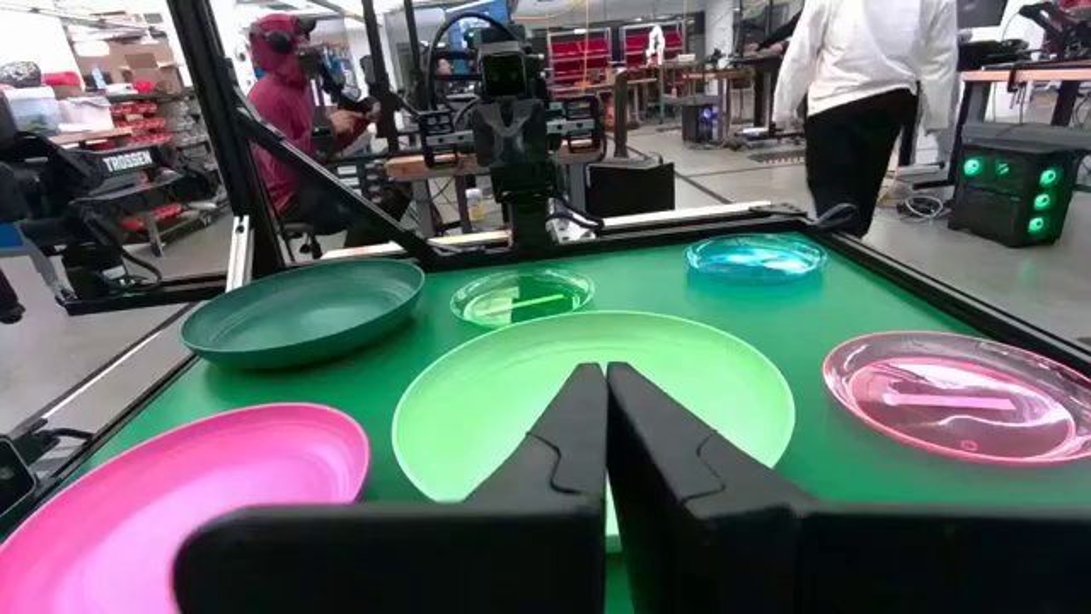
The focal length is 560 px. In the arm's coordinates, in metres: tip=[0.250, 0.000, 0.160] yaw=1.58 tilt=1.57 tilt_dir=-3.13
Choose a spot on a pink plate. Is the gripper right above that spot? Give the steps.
Pink plate: at (270, 454)
Spot straight below the gripper: below the image
Error right in the image: about -0.218 m
Error up in the image: about 0.225 m
Image right, in the arm's axes = (cos(yaw), sin(yaw)) = (cos(1.58), sin(1.58)) = (-0.009, 1.000)
Image up, in the arm's axes = (-sin(yaw), cos(yaw)) = (-1.000, -0.009)
Move = error right * image right + error up * image up = -0.218 * (-0.009, 1.000) + 0.225 * (-1.000, -0.009) = (-0.223, -0.220) m
Target = tip + move = (0.250, 0.000) + (-0.223, -0.220) = (0.027, -0.220) m
Distance to move = sqrt((-0.223)^2 + (-0.220)^2) = 0.313 m
Lined up (within 0.02 m)? 0.313 >= 0.02, so no
